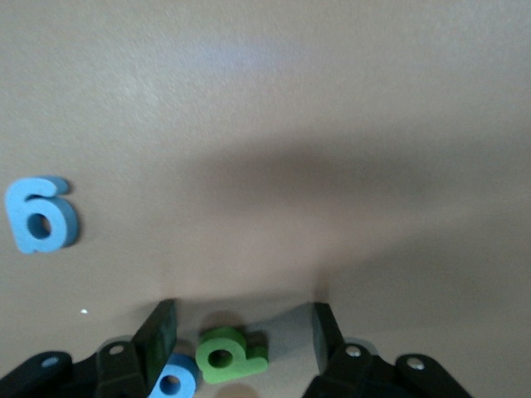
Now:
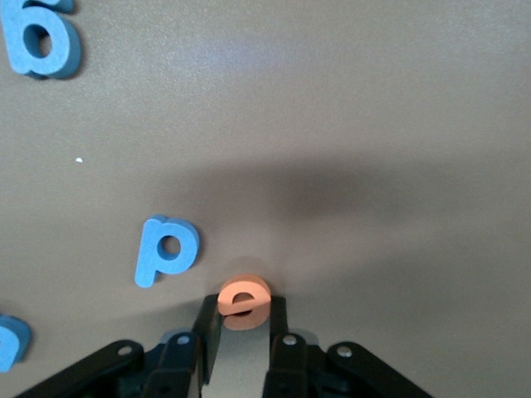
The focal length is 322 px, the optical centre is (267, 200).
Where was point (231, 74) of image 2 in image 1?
[213, 230]
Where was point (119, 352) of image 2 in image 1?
on the gripper
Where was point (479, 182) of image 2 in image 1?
[462, 304]
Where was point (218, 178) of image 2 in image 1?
[210, 318]
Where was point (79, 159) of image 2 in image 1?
[84, 310]
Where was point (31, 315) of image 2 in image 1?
out of view
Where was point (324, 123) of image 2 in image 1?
[305, 264]
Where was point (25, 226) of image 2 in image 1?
hidden
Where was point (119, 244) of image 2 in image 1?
hidden
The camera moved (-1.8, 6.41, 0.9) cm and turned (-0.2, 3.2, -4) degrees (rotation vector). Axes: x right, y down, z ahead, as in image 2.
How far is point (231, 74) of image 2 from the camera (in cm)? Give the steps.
In image 1: (213, 230)
Lens distortion: small
With the camera's turn undone = (213, 230) rotated by (0.2, -3.2, 4) degrees = (192, 225)
Shift in y = 225 - 74 = 151 px
Pixels from centre = 225 - 200 = 25 px
Depth = (focal length · move down - pixels from centre · move ahead) / shift = (322 · 6.41 - 25 · 0.9) / 151 = (2064.02 - 22.5) / 151 = 2041.52 / 151 = 13.5 cm
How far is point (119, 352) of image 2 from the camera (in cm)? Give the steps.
In image 1: it moves with the camera, so can't triangulate
Depth by eye ≈ 10.8 cm
